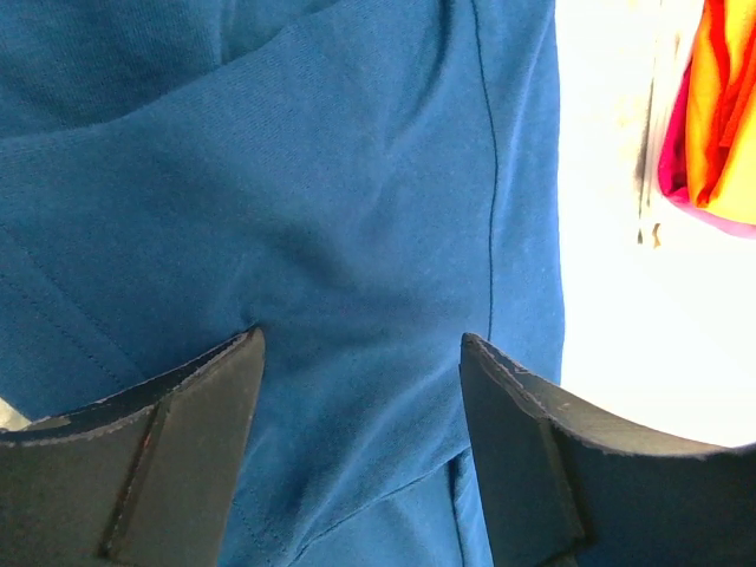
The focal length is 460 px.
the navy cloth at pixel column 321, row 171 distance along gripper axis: 4 cm
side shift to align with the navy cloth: left 1 cm
